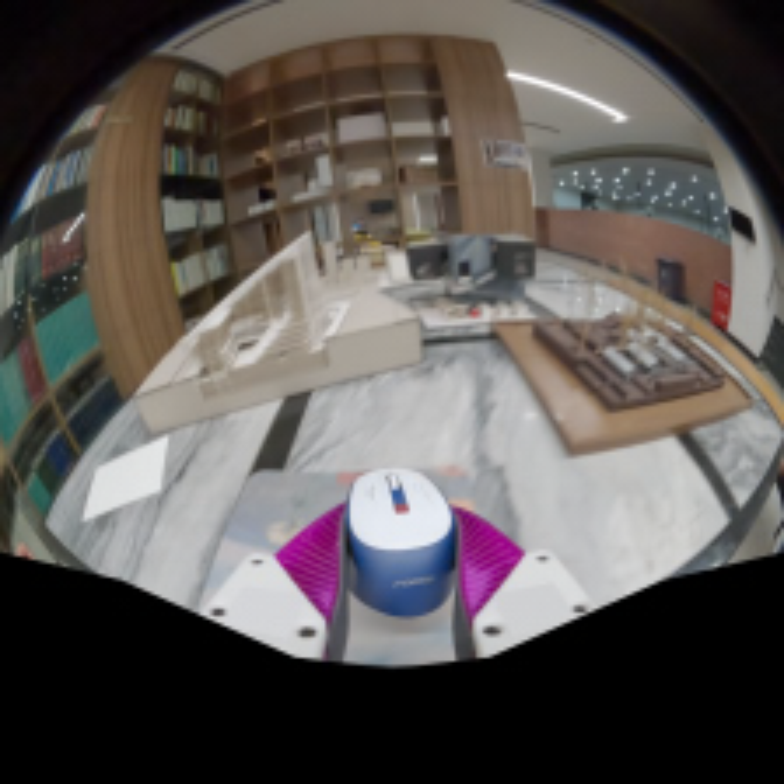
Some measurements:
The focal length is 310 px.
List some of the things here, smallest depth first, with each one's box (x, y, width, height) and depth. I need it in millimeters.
- wooden board: [494, 326, 258, 129]; 343 mm
- brown architectural model: [532, 315, 192, 95]; 387 mm
- white architectural model: [136, 231, 288, 203]; 479 mm
- black computer monitor: [494, 234, 42, 46]; 603 mm
- black computer monitor: [406, 242, 42, 38]; 729 mm

